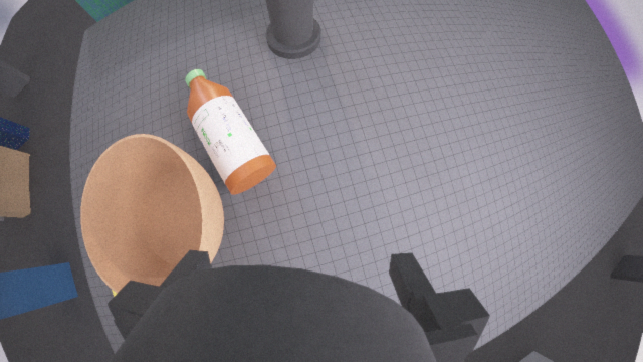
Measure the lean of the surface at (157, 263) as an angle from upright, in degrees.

23

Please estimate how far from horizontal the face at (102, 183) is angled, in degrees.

87

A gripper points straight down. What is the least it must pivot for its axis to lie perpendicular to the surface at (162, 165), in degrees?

70

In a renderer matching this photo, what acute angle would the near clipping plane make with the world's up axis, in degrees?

83

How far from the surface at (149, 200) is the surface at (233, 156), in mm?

184

